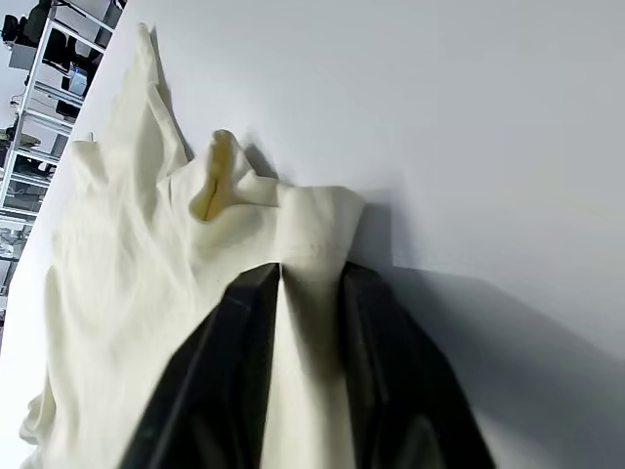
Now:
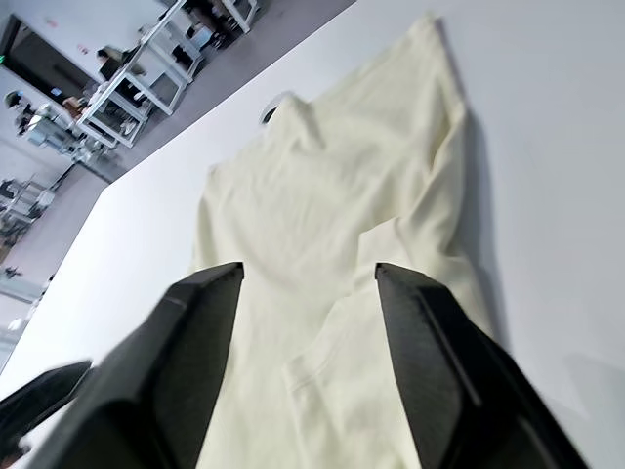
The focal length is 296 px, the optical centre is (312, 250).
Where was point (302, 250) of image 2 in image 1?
[99, 297]
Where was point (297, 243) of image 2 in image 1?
[97, 291]
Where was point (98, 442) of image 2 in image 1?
on the gripper
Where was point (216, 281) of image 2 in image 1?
on the gripper
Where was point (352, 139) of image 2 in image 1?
[116, 169]
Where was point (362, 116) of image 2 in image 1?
[120, 143]
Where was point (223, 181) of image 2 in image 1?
[62, 244]
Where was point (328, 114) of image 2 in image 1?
[106, 148]
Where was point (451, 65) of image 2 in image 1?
[157, 70]
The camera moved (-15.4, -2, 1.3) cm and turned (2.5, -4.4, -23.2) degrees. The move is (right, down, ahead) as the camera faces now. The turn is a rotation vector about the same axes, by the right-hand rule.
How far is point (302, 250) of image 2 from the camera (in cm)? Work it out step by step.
Same point in image 1: (99, 297)
Lens distortion: small
With the camera's turn undone = (99, 297) rotated by (-2.5, 4.4, 23.2) degrees = (127, 228)
Parallax in x = 127 - 302 = -175 px
Pixels from centre = 127 - 312 = -185 px
Depth = (focal length × move right - pixels from centre × move ahead) / parallax = (296 × (-15.4) - (-185) × 1.3) / (-175) = (-4558.4 - (-240.5)) / (-175) = -4317.9 / (-175) = 24.7 cm
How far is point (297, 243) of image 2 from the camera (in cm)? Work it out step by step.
Same point in image 1: (97, 291)
Lens distortion: small
With the camera's turn undone = (97, 291) rotated by (-2.5, 4.4, 23.2) degrees = (128, 222)
Parallax in x = 128 - 297 = -169 px
Pixels from centre = 128 - 312 = -184 px
Depth = (focal length × move right - pixels from centre × move ahead) / parallax = (296 × (-15.4) - (-184) × 1.3) / (-169) = (-4558.4 - (-239.2)) / (-169) = -4319.2 / (-169) = 25.6 cm
